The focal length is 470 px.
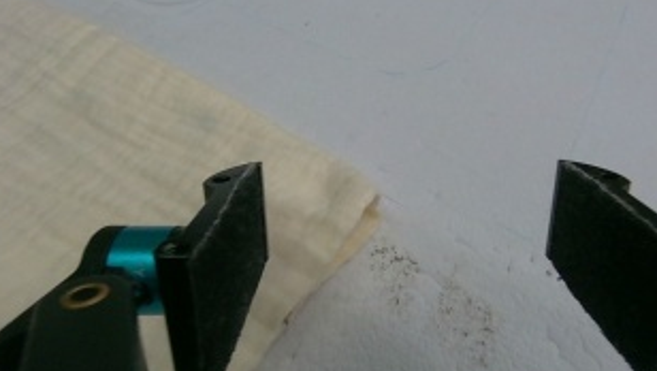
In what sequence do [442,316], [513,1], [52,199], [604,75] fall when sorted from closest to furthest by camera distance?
[442,316] < [52,199] < [604,75] < [513,1]

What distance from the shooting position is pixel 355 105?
0.210 meters

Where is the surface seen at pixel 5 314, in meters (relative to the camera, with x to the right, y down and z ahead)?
(-0.099, 0.040, 0.149)

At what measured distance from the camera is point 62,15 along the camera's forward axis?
240mm

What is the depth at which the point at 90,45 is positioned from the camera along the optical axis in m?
0.227

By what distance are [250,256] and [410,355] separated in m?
0.075

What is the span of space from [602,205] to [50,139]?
197mm

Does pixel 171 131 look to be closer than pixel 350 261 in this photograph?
No

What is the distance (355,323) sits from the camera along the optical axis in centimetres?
15.0

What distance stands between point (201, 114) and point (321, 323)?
105mm

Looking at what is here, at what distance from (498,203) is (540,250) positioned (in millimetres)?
24

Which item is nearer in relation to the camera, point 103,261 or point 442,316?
point 103,261

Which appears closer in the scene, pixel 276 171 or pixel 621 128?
pixel 276 171

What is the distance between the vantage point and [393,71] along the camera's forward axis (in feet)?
0.742

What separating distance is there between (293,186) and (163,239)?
0.324 ft

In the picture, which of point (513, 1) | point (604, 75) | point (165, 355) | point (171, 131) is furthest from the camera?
point (513, 1)

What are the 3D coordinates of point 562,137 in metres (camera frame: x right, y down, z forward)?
(0.106, -0.022, 0.203)

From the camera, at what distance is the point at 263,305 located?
15.1cm

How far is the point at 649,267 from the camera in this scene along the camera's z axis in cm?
7.0

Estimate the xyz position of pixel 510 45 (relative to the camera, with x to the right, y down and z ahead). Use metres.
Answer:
(0.099, -0.076, 0.243)

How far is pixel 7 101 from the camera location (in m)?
0.205

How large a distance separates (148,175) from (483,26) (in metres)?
0.191

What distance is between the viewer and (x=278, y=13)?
0.827 ft
